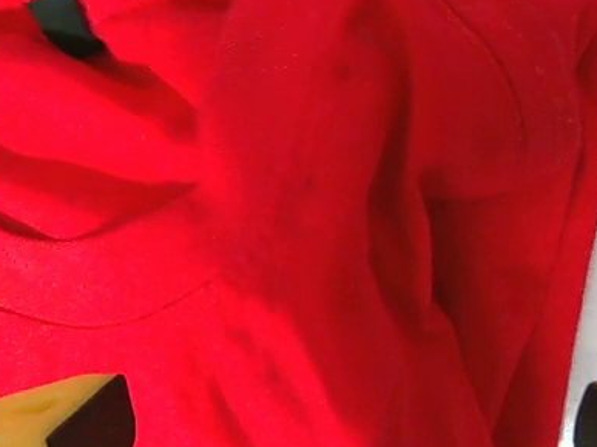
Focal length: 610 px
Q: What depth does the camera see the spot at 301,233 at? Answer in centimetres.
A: about 11.1 cm
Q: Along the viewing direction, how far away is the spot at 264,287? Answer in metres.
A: about 0.115 m
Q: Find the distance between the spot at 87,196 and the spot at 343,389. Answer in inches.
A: about 3.0 in
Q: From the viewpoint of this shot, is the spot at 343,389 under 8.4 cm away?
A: no
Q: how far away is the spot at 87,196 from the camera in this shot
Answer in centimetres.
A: about 14.7 cm
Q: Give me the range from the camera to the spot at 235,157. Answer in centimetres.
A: about 11.1 cm
